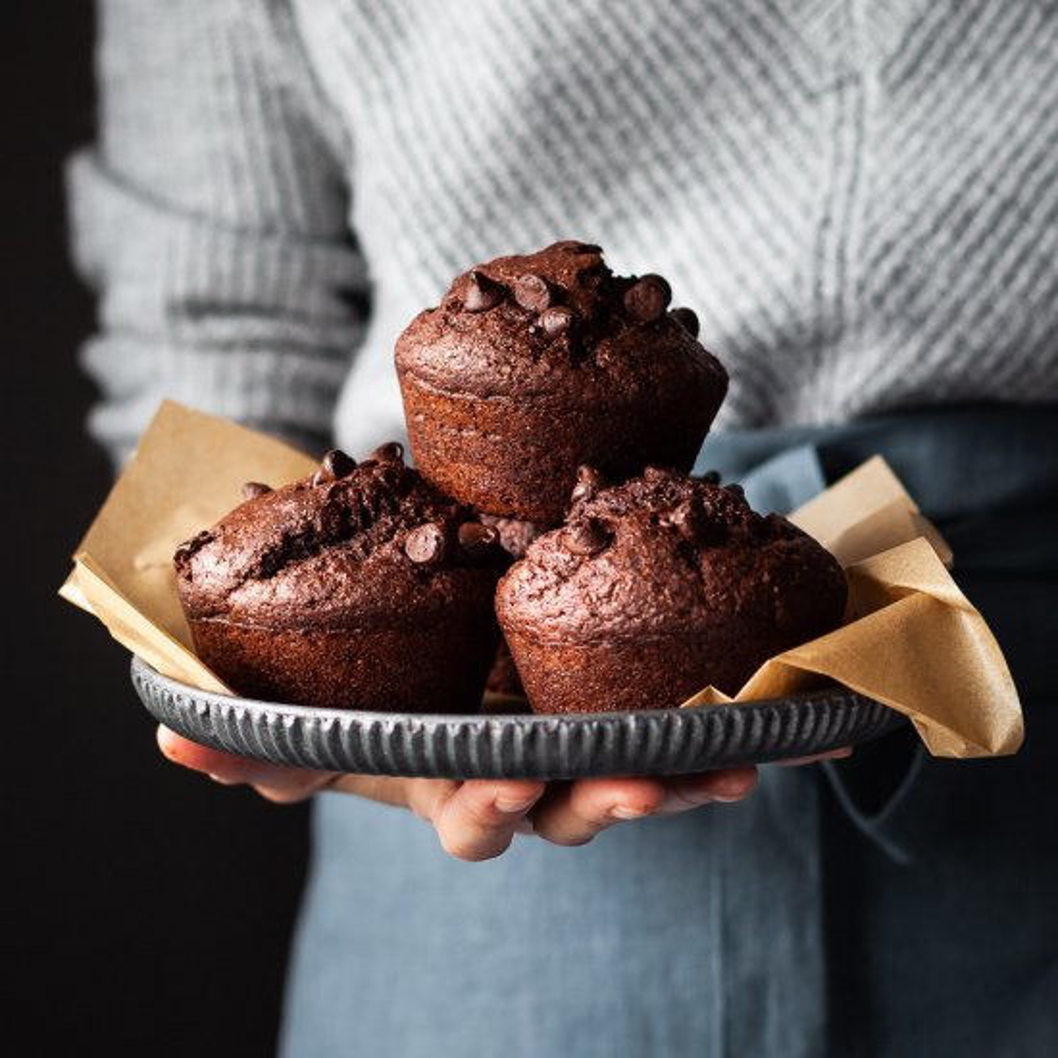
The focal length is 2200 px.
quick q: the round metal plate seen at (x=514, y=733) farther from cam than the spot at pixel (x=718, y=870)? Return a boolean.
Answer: false
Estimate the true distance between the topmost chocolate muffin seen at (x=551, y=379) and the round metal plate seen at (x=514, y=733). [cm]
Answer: 9.8 cm
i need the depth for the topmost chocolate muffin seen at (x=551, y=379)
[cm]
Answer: 53.6 cm
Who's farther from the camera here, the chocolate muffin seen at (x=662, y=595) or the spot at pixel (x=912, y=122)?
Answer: the spot at pixel (x=912, y=122)
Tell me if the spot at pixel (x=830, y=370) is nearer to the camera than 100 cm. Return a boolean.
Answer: true
